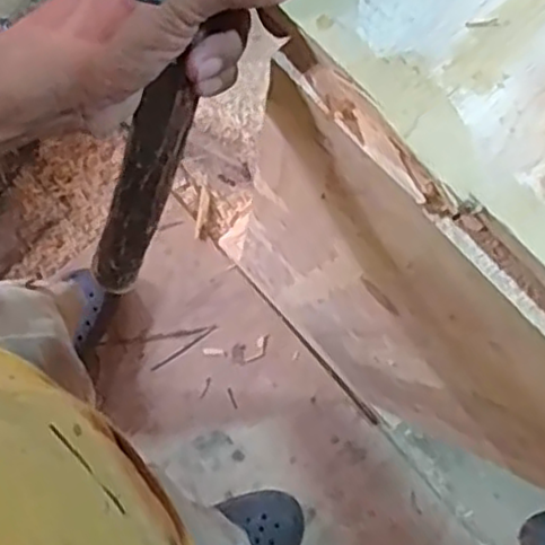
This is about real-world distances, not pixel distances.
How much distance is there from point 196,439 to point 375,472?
293mm

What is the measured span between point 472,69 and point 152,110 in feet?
0.440

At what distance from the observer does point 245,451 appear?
4.329 ft

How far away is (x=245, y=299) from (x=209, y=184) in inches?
8.50

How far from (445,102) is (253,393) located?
1078 millimetres

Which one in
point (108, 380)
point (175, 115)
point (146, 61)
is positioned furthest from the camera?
point (108, 380)

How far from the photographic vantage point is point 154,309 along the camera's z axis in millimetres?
1334

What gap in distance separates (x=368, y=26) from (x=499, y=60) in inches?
2.01

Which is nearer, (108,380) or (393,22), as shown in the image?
(393,22)

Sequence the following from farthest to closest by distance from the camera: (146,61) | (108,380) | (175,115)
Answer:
(108,380) → (175,115) → (146,61)

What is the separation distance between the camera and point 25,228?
132.3 centimetres

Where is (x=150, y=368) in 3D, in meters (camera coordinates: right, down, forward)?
(-0.209, 0.160, 1.320)

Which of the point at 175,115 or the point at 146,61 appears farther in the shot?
the point at 175,115

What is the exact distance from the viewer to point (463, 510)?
134.3 centimetres

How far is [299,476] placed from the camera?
1.314 meters

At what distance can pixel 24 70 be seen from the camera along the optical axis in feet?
0.926

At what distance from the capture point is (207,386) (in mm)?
1330

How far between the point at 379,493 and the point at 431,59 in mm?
1112

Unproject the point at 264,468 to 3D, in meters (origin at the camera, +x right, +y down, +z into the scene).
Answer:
(-0.018, 0.316, 1.315)

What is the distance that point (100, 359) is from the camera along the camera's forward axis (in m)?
1.317

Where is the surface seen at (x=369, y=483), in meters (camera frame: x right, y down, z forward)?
(0.150, 0.333, 1.317)

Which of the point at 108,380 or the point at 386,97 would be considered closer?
the point at 386,97

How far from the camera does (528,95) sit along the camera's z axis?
0.297 metres
